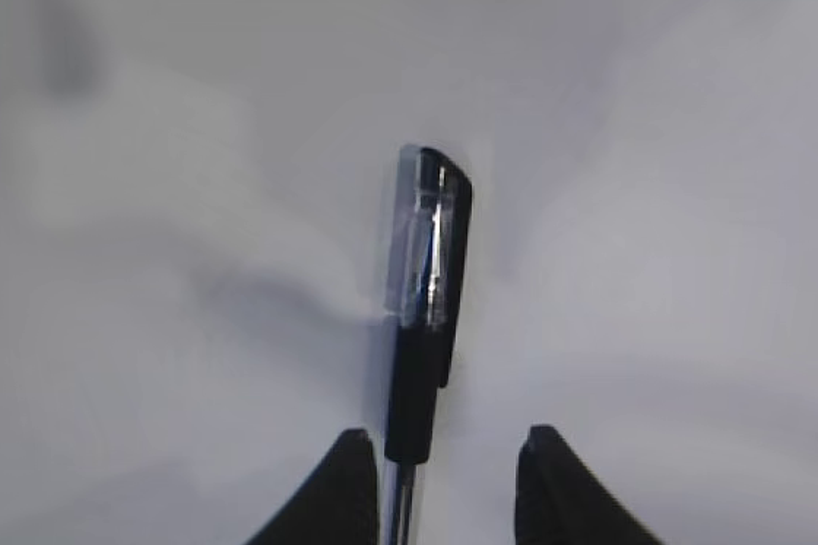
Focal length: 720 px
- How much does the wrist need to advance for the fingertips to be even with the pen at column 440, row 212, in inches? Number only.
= 1.8
